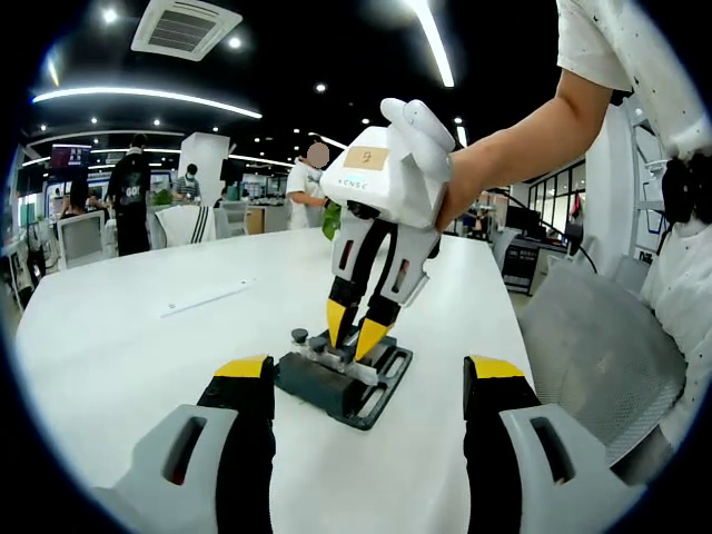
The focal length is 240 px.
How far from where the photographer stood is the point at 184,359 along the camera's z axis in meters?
0.226

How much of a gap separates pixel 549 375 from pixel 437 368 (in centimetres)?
17.8

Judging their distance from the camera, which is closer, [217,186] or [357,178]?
[357,178]

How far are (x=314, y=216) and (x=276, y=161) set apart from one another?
16.071 feet

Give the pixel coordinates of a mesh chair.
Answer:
[601, 355]

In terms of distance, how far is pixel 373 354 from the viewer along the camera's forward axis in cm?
27.6

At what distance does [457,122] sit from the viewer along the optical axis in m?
3.772

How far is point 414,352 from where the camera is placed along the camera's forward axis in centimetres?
32.5

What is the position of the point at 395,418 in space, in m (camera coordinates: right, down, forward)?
(0.032, 0.163, 0.200)

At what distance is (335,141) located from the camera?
17.692 feet

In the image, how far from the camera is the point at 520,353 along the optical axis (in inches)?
12.02

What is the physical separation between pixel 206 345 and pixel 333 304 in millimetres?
230

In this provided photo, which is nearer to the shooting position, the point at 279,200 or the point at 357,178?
the point at 357,178

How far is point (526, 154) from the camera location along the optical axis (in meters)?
0.170

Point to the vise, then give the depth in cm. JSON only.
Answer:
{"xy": [374, 401], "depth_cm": 22.5}

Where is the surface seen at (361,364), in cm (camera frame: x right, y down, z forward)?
(-0.3, 10.6, 22.2)

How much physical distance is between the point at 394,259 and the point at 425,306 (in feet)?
1.121

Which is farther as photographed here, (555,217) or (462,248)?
(555,217)

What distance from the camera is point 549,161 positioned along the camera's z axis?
0.555ft
